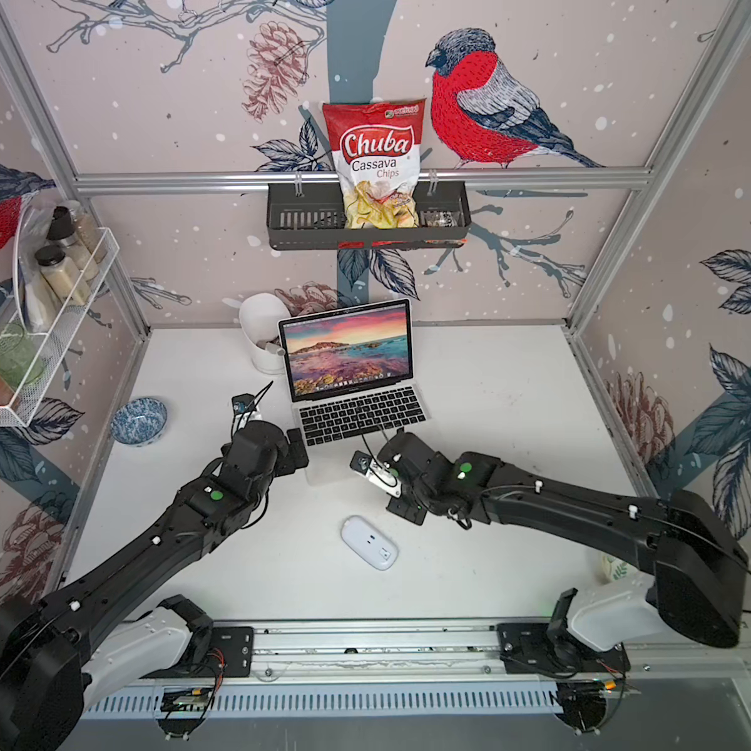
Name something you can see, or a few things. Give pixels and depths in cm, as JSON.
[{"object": "green glass jar", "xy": [20, 360], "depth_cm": 67.8}, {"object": "blue patterned ceramic bowl", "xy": [140, 421], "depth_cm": 103.3}, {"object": "red cassava chips bag", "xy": [378, 163], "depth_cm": 84.1}, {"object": "white wire spice shelf", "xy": [61, 256], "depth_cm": 76.7}]
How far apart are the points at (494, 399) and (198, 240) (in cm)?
80.4
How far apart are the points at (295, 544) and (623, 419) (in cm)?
81.9
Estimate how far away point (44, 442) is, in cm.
88.2
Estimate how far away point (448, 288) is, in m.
1.222
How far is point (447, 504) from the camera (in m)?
0.580
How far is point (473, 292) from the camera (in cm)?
123.2
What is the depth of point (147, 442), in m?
0.963
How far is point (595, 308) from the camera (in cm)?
119.6
